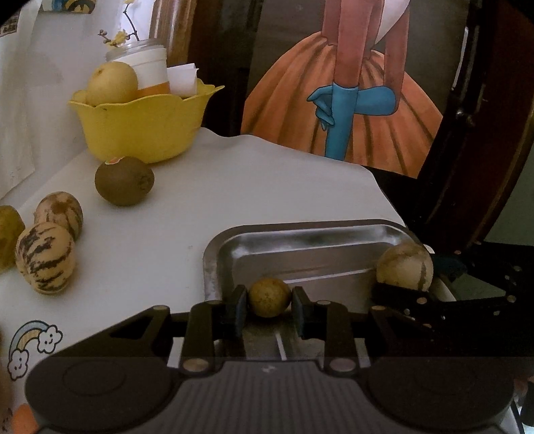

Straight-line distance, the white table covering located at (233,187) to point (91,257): 17.3 centimeters.
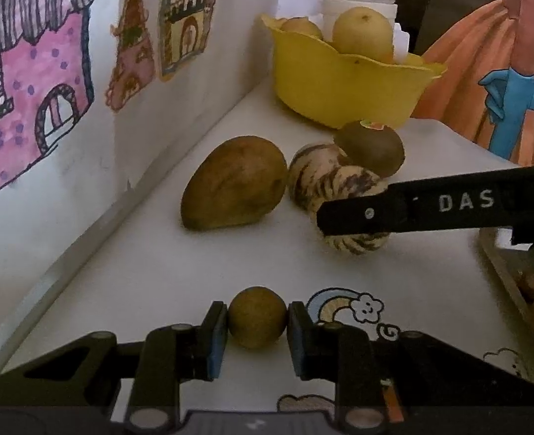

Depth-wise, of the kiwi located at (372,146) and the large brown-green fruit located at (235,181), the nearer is the large brown-green fruit.
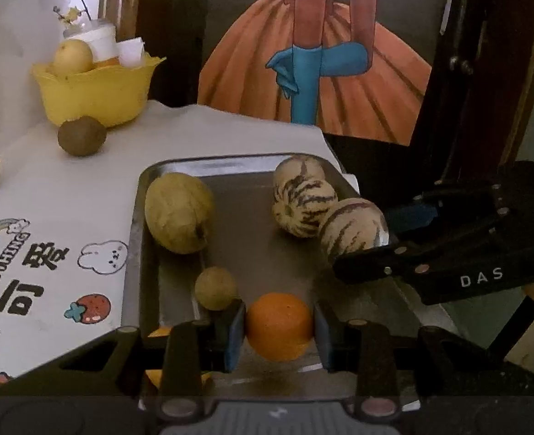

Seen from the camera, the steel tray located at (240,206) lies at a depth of 31.1 centimeters.
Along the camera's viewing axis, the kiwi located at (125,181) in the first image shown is 20.3 centimeters out.
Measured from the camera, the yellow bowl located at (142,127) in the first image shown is 23.5 centimeters away.
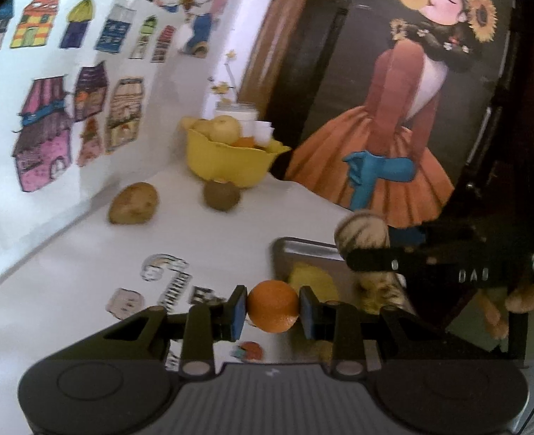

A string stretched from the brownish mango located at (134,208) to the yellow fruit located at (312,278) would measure 22.8 centimeters.
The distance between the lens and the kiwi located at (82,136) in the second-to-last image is 34.9 centimeters.
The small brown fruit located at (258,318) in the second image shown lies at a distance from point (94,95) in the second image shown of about 11.4 centimeters.
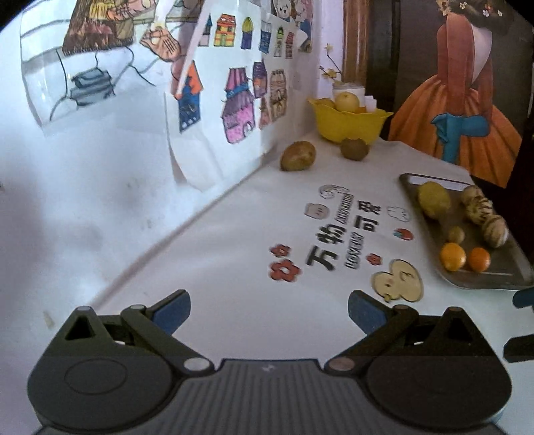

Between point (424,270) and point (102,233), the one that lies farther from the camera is point (424,270).
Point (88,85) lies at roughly 12.8 centimeters from the camera.
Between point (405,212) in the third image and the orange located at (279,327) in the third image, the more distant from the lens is point (405,212) in the third image.
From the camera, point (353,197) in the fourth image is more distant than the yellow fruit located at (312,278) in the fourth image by 58.7 centimeters.
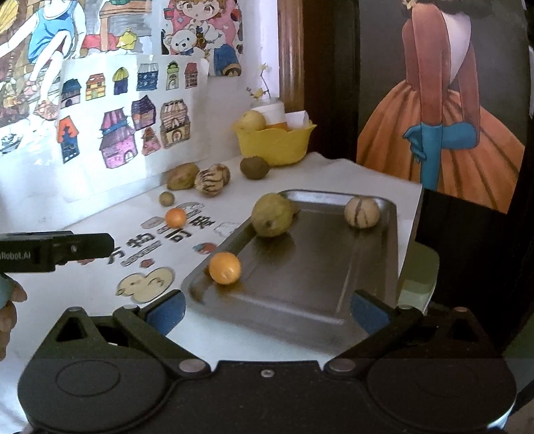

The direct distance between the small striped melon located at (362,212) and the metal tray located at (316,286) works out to 12.6 centimeters.
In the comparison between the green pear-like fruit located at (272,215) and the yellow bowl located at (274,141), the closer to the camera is the green pear-like fruit.
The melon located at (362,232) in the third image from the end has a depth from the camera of 19.0 centimeters.
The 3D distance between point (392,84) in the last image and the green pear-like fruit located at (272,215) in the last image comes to 66.7 centimeters.
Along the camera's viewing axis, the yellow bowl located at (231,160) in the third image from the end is 43.5 centimeters out.
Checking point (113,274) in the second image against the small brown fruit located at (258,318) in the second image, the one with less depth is the small brown fruit located at (258,318) in the second image.
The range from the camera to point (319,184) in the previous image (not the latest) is 40.3 centimeters.
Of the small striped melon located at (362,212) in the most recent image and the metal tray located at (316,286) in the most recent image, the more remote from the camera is the small striped melon.
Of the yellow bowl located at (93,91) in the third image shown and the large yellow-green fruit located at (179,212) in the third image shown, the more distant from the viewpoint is the yellow bowl.
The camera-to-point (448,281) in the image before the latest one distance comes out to 21.5 centimeters.
